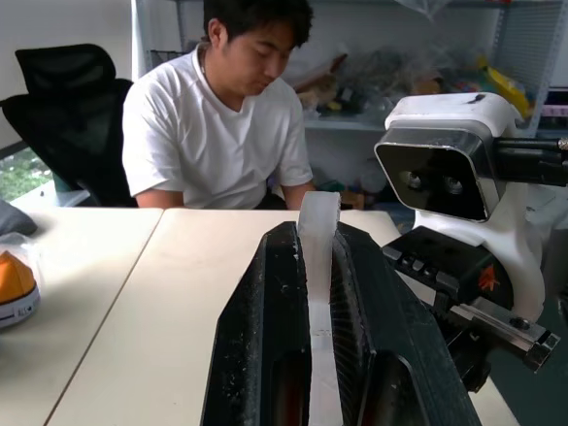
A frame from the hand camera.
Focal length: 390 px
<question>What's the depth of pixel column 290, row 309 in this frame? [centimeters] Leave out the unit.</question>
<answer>6.5</answer>
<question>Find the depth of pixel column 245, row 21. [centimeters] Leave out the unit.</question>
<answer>72.2</answer>
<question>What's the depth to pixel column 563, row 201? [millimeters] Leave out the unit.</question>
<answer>175</answer>
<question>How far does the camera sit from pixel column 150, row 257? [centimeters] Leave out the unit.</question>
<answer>51.4</answer>
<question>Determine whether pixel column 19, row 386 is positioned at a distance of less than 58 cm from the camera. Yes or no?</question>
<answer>Yes.</answer>
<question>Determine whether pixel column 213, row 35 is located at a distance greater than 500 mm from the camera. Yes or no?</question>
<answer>Yes.</answer>
